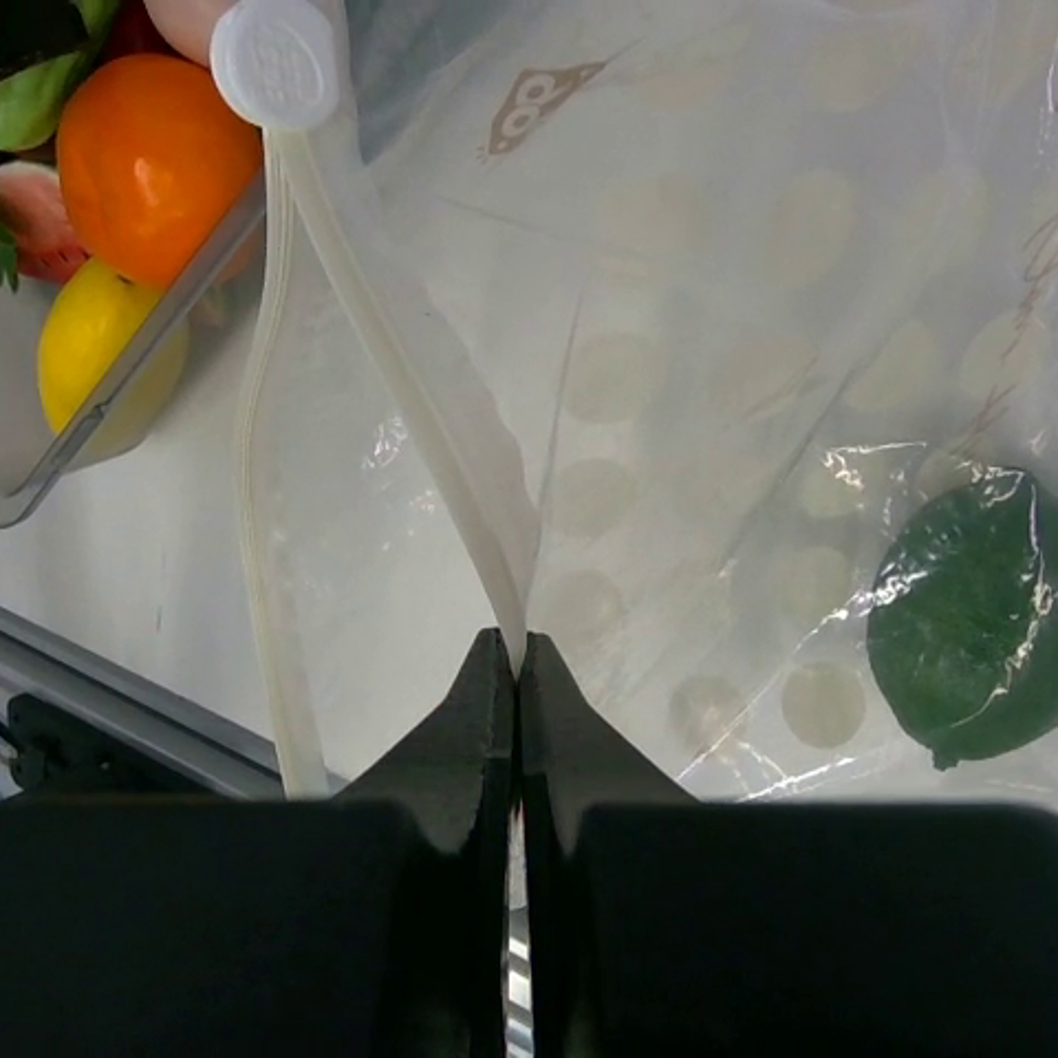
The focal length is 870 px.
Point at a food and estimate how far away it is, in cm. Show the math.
Location: (990, 627)
Opposite edges: (931, 501), (1050, 727)
Span in pixels = sqrt((1050 - 931)**2 + (727 - 501)**2) = 255 px
True span ~ 8.5 cm
Depth = focal length * true span / span in pixels = 870 * 8.5 / 255 = 29.0 cm
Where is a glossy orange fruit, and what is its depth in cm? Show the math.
Location: (157, 155)
Opposite edges: (71, 102), (221, 217)
Span in pixels = sqrt((221 - 71)**2 + (217 - 102)**2) = 189 px
True span ~ 6.7 cm
Depth = focal length * true span / span in pixels = 870 * 6.7 / 189 = 30.8 cm
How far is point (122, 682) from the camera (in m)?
0.52
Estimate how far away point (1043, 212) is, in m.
0.27
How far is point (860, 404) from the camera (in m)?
0.30
